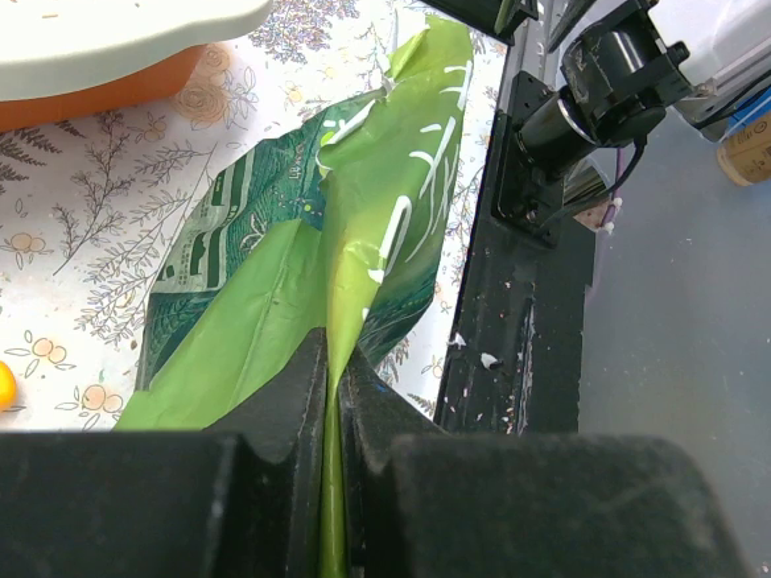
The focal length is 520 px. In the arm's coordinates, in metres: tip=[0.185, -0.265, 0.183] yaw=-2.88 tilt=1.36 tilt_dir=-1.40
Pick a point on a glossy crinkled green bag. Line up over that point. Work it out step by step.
Glossy crinkled green bag: pixel (362, 223)
Where the gripper would land: (333, 343)
Gap right in the picture: about -0.005 m, after correcting for the viewing angle (in raw pixels, the point is right of the landing spot)
Gap up in the picture: about 0.023 m
Picture right, in the arm's axes = (cos(yaw), sin(yaw)) = (cos(-2.88), sin(-2.88)) = (-0.966, -0.259)
Picture up, in the arm's axes = (-sin(yaw), cos(yaw)) = (0.259, -0.966)
Move = gap right * picture right + gap up * picture up = -0.005 * (-0.966, -0.259) + 0.023 * (0.259, -0.966) = (0.011, -0.021) m
New position = tip + move = (0.185, -0.265) + (0.011, -0.021) = (0.196, -0.286) m
Distance to move = sqrt(0.011^2 + (-0.021)^2) = 0.024 m
Lined up before moving (within 0.02 m)? 0.024 >= 0.02, so no
